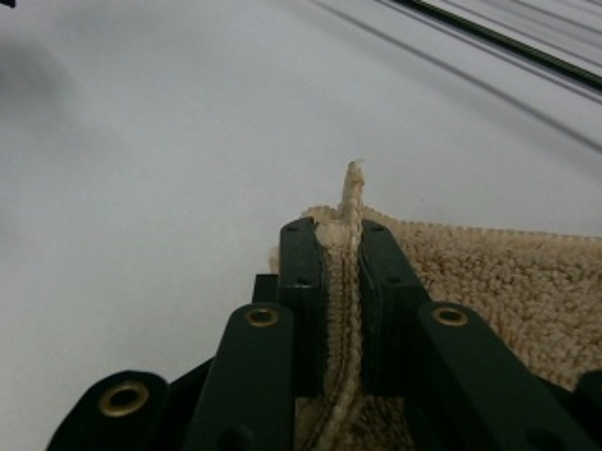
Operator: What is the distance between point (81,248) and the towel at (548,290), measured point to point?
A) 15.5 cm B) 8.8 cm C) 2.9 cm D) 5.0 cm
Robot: A) 15.5 cm
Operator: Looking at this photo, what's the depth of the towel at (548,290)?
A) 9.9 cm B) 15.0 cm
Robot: A) 9.9 cm
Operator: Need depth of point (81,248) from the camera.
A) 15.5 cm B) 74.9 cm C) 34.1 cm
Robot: A) 15.5 cm
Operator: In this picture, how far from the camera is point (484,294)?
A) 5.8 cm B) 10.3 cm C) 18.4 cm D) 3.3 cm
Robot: B) 10.3 cm
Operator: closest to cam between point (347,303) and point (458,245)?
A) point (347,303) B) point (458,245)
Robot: A) point (347,303)
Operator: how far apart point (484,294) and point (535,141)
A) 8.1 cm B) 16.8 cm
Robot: A) 8.1 cm
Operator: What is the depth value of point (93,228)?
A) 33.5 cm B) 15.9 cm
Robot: B) 15.9 cm
